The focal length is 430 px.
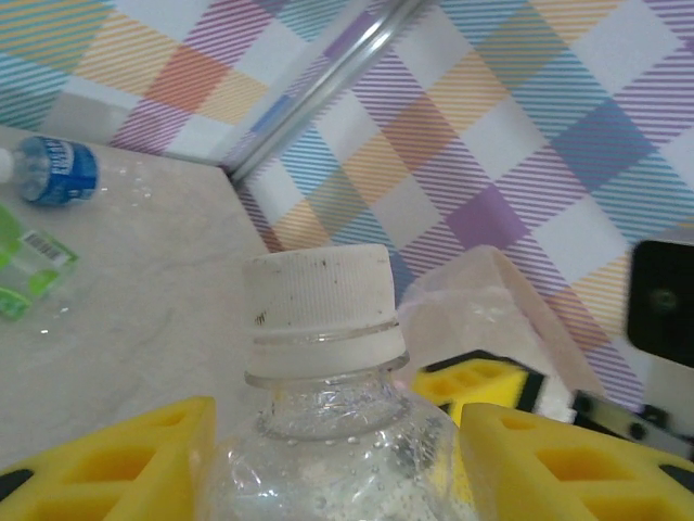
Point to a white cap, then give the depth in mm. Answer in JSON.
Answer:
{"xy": [318, 305], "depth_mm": 79}

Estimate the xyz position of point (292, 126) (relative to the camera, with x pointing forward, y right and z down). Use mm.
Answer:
(726, -83, -231)

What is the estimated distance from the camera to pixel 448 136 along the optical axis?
0.635 metres

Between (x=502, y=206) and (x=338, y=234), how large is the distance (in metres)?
0.265

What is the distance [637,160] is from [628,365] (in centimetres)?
26.5

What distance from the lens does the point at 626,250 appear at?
1.790ft

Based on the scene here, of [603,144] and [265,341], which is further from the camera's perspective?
[603,144]

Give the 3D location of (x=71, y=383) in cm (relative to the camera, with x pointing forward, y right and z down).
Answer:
(34.8, -22.3, 10.0)

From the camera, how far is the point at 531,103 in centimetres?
58.2

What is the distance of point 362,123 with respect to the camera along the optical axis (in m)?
0.693

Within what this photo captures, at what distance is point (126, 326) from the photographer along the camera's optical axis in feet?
1.372

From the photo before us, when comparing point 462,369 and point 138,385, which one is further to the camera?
point 138,385

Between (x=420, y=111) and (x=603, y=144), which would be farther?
(x=420, y=111)

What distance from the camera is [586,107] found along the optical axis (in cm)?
55.4

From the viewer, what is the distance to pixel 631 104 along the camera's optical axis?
533mm

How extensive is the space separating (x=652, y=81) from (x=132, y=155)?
0.675 metres

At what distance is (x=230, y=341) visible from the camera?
51.6cm

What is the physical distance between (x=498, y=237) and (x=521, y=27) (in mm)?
290
